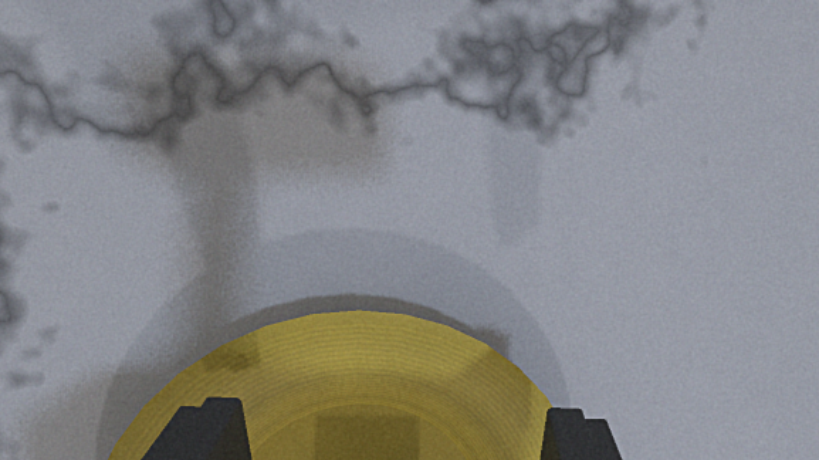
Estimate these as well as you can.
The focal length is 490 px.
Approach-axis distance from fingertips to the surface at <288, 290>, please. In cm, please. Number only.
4.4
Describe the move, relative to the hand, that would put the fingertips at the surface at <768, 112>. In cm, please. Number only. Positive means right and up and forward.
+11.8, +6.2, +8.5
Along the gripper's pointing direction, would the surface at <149, 281> lie beyond a 2.1 centimeters advance?
yes
Left or right of the gripper: the surface at <288, 290>?
left
Before grasping the surface at <149, 281>, what lateral and vertical alignment move is needed? In cm, please. Number only. Positive means right and up.
-7.3, +2.2
In the wrist camera, up or down from the end effector centerline, how far is the surface at <288, 290>? In cm, please. Number only. Use signs: + is up.
+1.7
